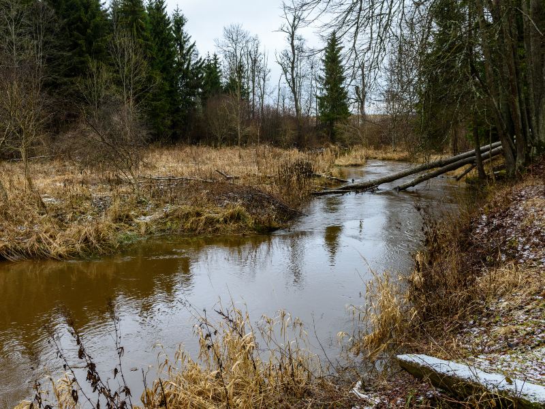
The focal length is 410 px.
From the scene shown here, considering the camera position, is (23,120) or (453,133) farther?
(453,133)

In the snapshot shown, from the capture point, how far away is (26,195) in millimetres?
10133

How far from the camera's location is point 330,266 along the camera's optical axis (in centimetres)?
771

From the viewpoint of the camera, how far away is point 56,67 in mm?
24375

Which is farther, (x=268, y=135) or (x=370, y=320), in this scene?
(x=268, y=135)

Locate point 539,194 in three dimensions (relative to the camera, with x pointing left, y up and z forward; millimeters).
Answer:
(-4812, 178, 7379)

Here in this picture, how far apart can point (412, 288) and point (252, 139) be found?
27.3 metres

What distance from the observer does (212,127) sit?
30938 mm

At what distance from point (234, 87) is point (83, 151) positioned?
21896mm

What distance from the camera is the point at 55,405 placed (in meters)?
3.66

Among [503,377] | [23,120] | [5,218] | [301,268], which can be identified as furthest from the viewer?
[23,120]

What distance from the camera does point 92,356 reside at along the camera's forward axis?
183 inches

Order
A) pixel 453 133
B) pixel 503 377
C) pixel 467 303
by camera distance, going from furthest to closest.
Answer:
pixel 453 133
pixel 467 303
pixel 503 377

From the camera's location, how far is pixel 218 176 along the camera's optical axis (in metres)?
14.4

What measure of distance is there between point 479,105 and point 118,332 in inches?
449

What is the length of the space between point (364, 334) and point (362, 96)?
400 cm

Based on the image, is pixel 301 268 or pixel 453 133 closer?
pixel 301 268

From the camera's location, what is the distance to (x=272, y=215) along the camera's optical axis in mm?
10727

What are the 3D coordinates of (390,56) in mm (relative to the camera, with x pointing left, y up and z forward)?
(-2055, 2576, 7129)

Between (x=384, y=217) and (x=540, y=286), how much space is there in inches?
274

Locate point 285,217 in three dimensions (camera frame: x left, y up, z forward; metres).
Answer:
(-0.35, -0.36, 11.23)

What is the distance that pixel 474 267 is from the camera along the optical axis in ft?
18.7

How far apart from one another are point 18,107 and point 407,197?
11940mm
